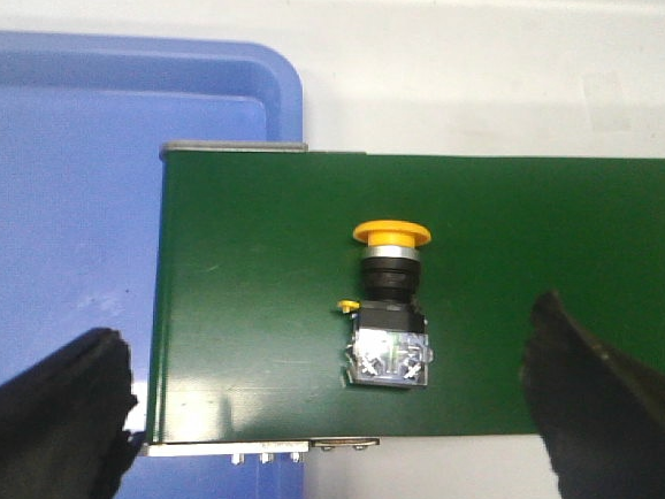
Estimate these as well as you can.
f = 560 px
What distance is pixel (243, 151) from the camera at?
Options: 80 centimetres | 19 centimetres | 49 centimetres | 30 centimetres
30 centimetres
What distance is pixel (257, 353) from the camera at?
Options: 8 centimetres | 12 centimetres | 28 centimetres | 18 centimetres
28 centimetres
What distance is pixel (503, 174) from the camera at?
Options: 31 centimetres | 16 centimetres
31 centimetres
What distance is pixel (204, 286) from the camera at?
Options: 28 centimetres | 19 centimetres | 12 centimetres
28 centimetres
